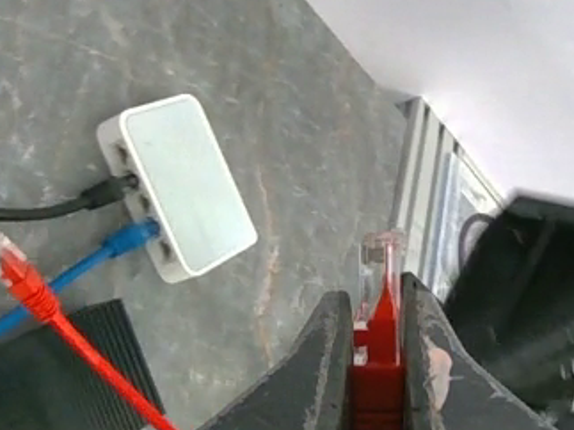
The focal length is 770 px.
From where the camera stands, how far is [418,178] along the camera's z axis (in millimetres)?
740

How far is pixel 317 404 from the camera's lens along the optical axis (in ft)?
0.291

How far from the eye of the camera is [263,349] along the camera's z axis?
51.9 cm

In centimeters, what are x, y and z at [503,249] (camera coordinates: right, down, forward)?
(7.4, 1.2, 25.5)

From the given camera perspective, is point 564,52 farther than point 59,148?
Yes

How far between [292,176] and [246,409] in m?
0.503

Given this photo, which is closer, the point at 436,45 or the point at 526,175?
the point at 436,45

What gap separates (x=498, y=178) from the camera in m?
0.854

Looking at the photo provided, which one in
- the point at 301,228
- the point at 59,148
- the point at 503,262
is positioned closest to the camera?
the point at 503,262

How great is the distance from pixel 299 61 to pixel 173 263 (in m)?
0.250

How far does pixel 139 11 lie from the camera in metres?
0.511

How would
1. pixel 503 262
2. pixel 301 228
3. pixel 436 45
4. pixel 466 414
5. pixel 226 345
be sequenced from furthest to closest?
pixel 436 45, pixel 301 228, pixel 226 345, pixel 503 262, pixel 466 414

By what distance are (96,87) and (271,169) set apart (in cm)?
14.9

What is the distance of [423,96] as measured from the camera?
0.783 m

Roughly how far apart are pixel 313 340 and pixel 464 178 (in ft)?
2.397

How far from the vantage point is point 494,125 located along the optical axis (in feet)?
2.596

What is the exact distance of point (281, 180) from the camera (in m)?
0.578

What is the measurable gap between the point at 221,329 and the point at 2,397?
0.165 metres

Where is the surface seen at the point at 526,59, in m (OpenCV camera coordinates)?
(0.231, -0.149, 0.712)

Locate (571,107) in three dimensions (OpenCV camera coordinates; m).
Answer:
(0.288, -0.109, 0.745)

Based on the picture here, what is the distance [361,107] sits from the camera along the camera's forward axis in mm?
693

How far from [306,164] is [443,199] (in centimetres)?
21.7
